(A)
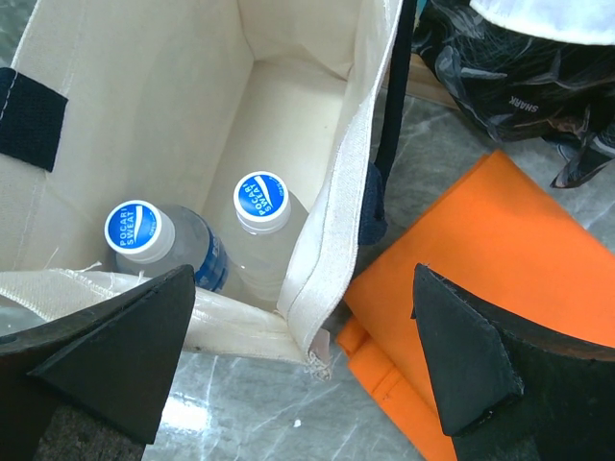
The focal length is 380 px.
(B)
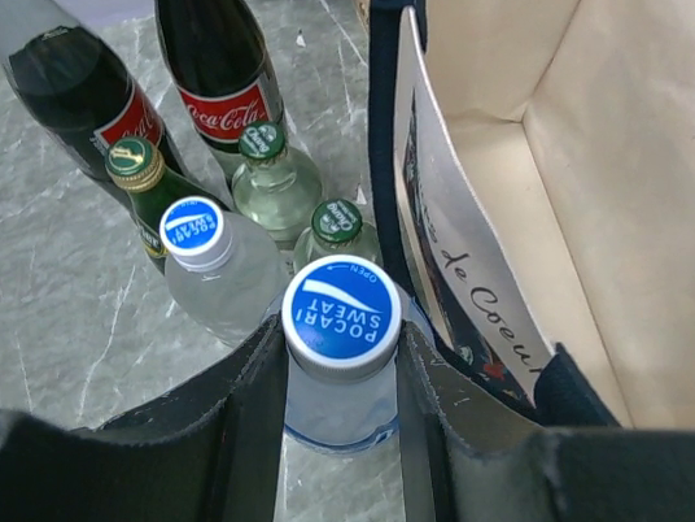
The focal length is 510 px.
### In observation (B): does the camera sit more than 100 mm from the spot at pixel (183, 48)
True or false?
True.

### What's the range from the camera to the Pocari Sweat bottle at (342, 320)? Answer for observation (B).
122 mm.

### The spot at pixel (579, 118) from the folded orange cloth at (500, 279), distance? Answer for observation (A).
175 mm.

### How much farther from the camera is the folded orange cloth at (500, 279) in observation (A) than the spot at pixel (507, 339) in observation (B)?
135 mm.

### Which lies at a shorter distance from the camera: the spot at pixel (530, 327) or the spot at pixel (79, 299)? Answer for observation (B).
The spot at pixel (530, 327).

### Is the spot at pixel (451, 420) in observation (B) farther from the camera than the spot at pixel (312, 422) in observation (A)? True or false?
False.

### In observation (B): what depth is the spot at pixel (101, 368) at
420 mm.

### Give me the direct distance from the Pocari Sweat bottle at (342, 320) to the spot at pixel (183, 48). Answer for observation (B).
225 mm.

